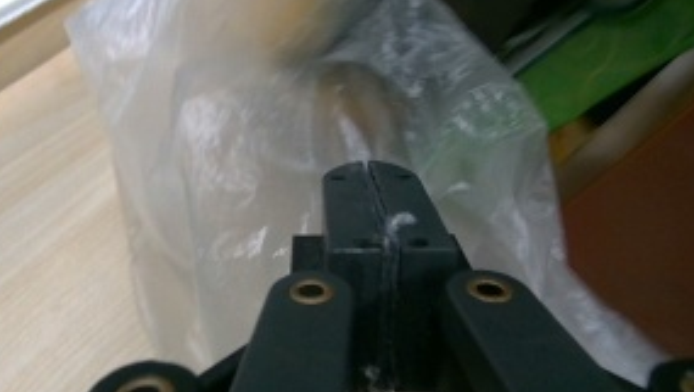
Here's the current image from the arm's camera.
Question: Measure how far point 663,6 and point 23,213 are from each other.
a: 0.196 m
b: 0.352 m
Answer: a

Question: Measure how far point 40,135 and point 125,300 are from each other.
a: 0.029 m
b: 0.074 m
c: 0.118 m
d: 0.046 m
Answer: b

Question: Measure how far point 98,256 and point 161,385 are from each other.
a: 0.136 m
b: 0.238 m
Answer: a

Question: If I'm looking through this camera, how far away is point 125,300?
a: 0.594 m
b: 0.093 m
c: 0.172 m
d: 0.320 m
Answer: c

Question: What distance is point 98,256 from the camera at?
a: 0.385 m
b: 0.177 m
c: 0.037 m
d: 0.081 m
Answer: b

Question: I need to know if point 663,6 is closer than 0.2 m to the camera.
a: No
b: Yes
Answer: b

Question: What's the depth to point 424,320?
a: 0.165 m
b: 0.082 m
c: 0.330 m
Answer: b

Question: Where along the depth axis is point 40,135, counting from the camera?
a: 0.192 m
b: 0.312 m
c: 0.507 m
d: 0.825 m
Answer: a

